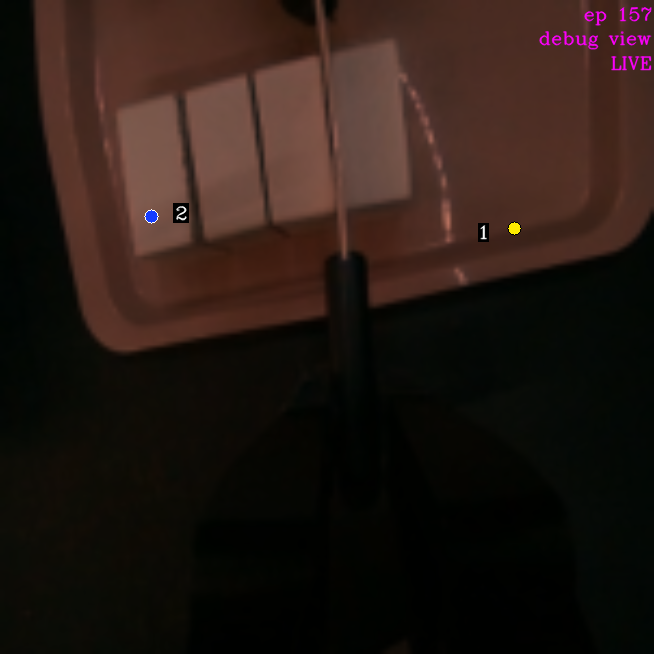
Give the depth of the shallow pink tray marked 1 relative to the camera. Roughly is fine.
18 centimeters
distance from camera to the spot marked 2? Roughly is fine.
16 centimeters
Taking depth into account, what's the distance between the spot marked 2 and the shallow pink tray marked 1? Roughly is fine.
13 centimeters
